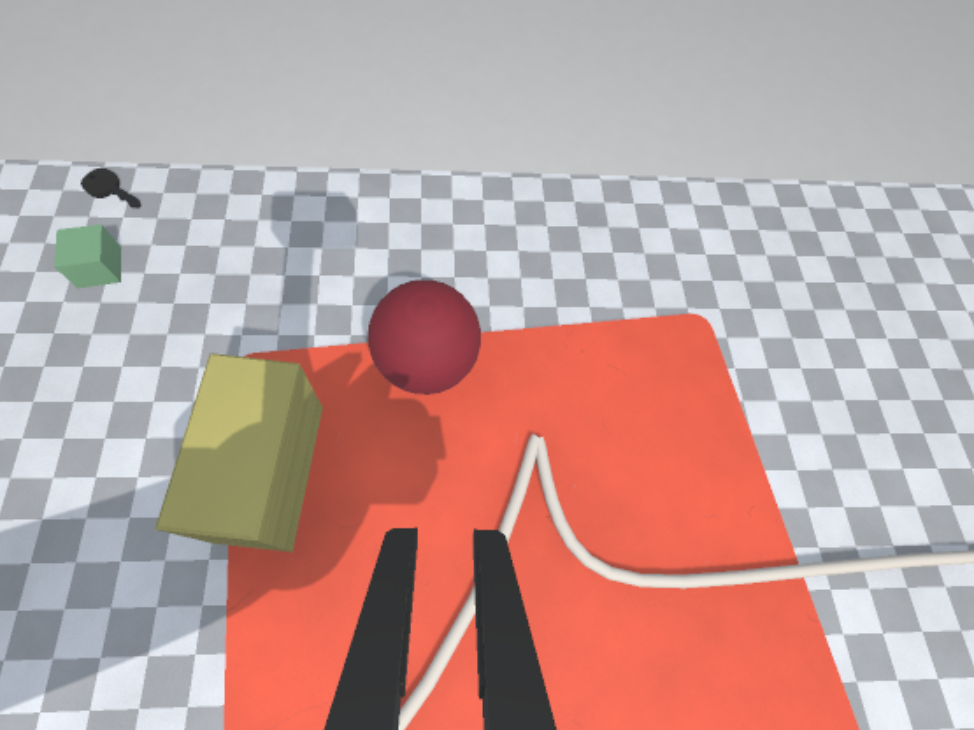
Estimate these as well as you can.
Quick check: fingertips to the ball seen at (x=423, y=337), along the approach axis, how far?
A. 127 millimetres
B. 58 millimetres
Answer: A. 127 millimetres
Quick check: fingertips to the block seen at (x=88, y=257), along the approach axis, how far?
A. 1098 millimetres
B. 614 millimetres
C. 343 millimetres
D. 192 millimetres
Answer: D. 192 millimetres
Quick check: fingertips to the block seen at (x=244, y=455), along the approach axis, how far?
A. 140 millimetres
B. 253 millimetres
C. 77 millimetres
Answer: C. 77 millimetres
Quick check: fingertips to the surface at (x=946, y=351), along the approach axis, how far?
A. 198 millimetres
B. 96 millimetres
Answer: A. 198 millimetres
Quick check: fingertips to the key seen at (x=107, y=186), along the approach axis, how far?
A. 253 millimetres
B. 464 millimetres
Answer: A. 253 millimetres
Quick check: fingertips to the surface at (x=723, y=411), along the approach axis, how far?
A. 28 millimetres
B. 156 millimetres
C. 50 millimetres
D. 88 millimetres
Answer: B. 156 millimetres
